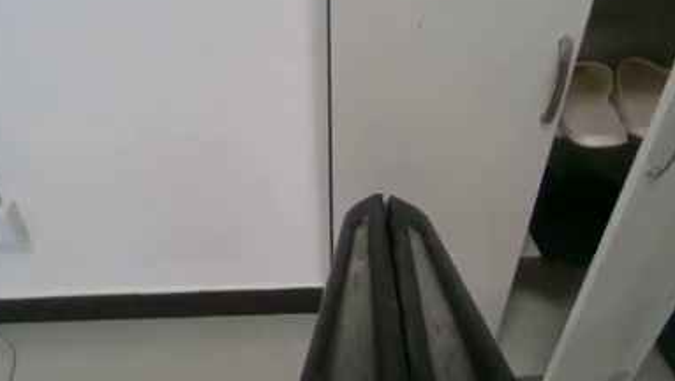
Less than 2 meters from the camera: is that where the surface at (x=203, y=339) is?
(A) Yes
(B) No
(A)

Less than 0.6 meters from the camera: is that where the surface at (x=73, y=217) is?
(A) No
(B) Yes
(A)

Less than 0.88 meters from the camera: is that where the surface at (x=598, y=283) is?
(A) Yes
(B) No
(A)

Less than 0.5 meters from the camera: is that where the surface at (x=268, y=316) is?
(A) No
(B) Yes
(A)

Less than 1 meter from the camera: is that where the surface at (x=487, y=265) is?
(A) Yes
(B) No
(A)

